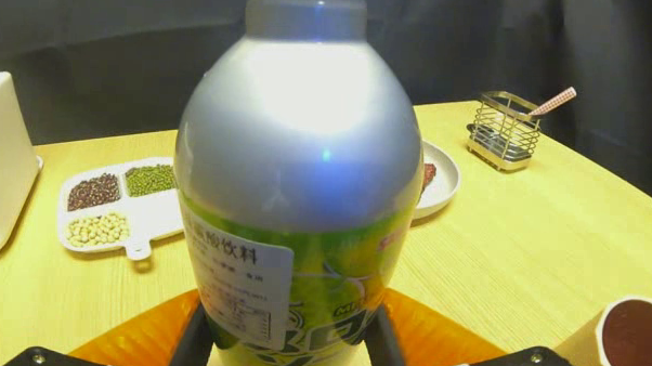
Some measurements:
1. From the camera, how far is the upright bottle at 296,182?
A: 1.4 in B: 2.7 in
B: 2.7 in
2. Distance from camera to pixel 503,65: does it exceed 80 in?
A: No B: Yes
A: No
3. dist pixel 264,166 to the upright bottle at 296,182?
0.3 in.
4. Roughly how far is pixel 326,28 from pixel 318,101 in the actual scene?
0.8 in.
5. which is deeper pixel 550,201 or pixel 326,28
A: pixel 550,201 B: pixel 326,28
A: pixel 550,201
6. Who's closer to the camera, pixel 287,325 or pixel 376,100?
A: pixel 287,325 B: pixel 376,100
B: pixel 376,100
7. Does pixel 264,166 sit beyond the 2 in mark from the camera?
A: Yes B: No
A: Yes
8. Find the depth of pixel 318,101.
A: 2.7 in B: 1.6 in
A: 2.7 in
